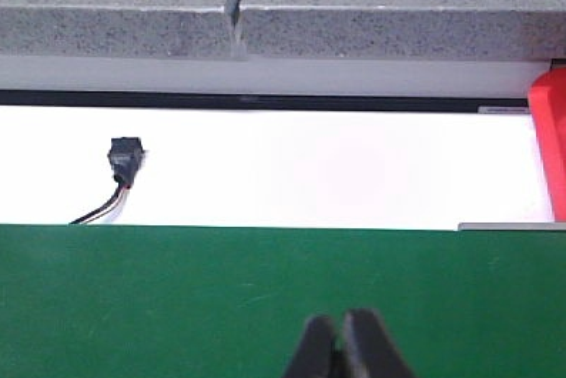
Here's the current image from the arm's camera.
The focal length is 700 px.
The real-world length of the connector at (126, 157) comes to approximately 3.4 cm.
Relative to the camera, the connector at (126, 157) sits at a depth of 48.7 cm.
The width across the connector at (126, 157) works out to 2.3 cm.
